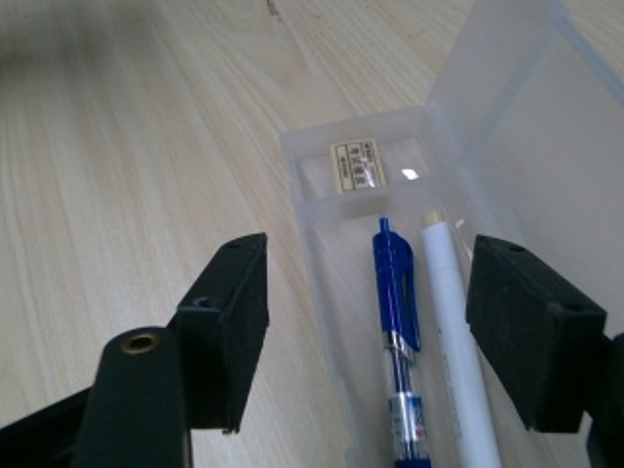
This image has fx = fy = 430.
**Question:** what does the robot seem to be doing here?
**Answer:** reaching into a pencil case

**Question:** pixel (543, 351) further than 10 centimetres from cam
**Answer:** Nope

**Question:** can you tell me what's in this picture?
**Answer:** a black two-fingered gripper is over an open translucent case on a light wood surface, with a blue pen, a white pen-like stick and a small labelled item inside.

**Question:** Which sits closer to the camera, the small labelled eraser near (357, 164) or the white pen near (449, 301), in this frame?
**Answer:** white pen

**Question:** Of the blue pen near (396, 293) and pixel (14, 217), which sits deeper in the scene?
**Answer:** pixel (14, 217)

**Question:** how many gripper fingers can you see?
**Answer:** there are two gripper fingers.

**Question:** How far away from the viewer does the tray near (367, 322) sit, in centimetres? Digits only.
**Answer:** 17.2

